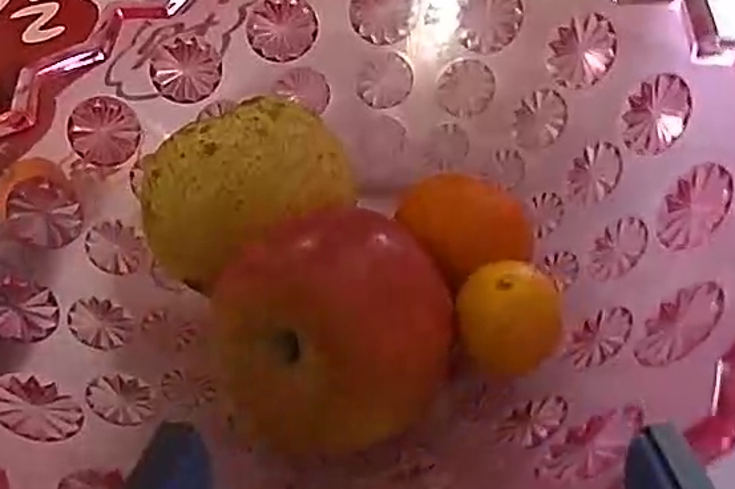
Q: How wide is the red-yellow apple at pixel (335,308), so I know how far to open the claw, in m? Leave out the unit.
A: 0.068
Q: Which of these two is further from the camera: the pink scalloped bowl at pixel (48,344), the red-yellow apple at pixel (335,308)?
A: pink scalloped bowl
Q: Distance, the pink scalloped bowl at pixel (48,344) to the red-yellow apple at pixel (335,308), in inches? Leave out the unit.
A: 4.1
